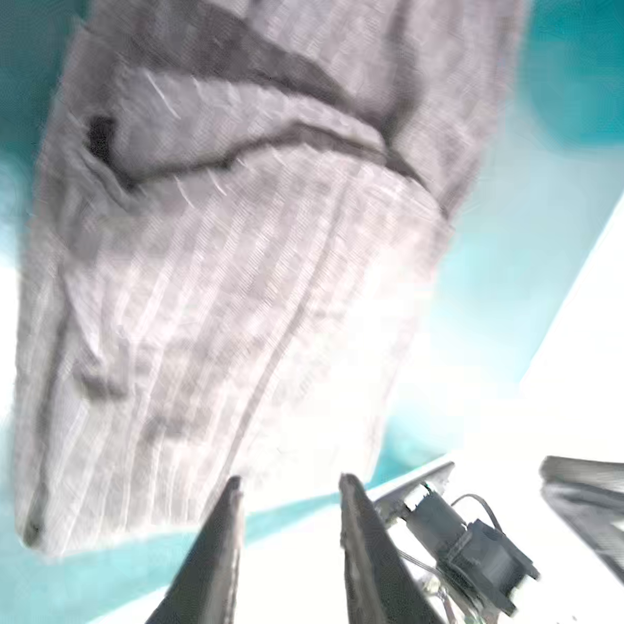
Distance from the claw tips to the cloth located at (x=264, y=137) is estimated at 110 millimetres.
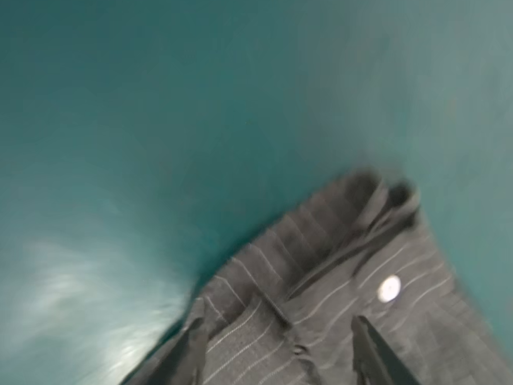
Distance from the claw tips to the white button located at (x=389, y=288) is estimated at 81 millimetres.
